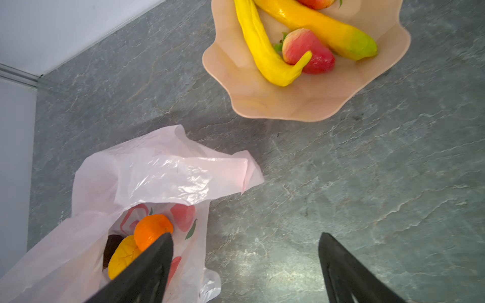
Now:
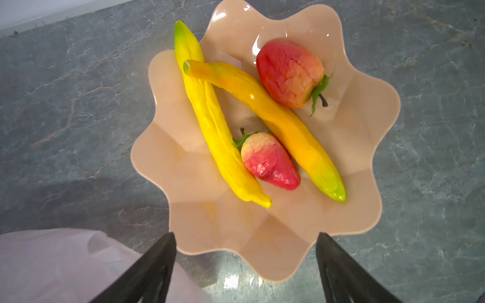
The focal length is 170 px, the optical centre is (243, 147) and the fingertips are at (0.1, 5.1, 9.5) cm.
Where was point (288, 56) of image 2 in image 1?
out of view
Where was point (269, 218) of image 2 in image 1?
[310, 99]
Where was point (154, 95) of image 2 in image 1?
[215, 23]
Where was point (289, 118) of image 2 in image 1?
[319, 15]
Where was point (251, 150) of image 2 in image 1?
[290, 40]
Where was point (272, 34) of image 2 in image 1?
out of view
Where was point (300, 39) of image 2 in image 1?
out of view
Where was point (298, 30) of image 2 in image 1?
out of view
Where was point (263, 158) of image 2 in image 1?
[301, 42]
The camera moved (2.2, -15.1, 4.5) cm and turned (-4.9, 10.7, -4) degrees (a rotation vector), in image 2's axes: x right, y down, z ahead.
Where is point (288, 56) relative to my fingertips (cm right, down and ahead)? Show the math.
Same point in image 1: out of view, so can't triangulate
Depth by eye ≈ 16.2 cm
Right of the camera ≈ 4.3 cm
Down from the camera ≈ -8.1 cm
Offset = (right, down, depth) - fingertips = (4.3, -8.1, 16.2) - (0.1, 5.1, 9.5) = (4.2, -13.2, 6.7) cm
Between the fingers? no
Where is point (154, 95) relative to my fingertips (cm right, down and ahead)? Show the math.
Same point in image 1: (215, 23)
Lens distortion: small, but non-square pixels can throw off triangulation
Depth by eye ≈ 19.0 cm
Right of the camera ≈ -9.9 cm
Down from the camera ≈ -5.5 cm
Offset = (right, down, depth) - fingertips = (-9.9, -5.5, 19.0) - (0.1, 5.1, 9.5) = (-10.0, -10.6, 9.5) cm
Between the fingers? no
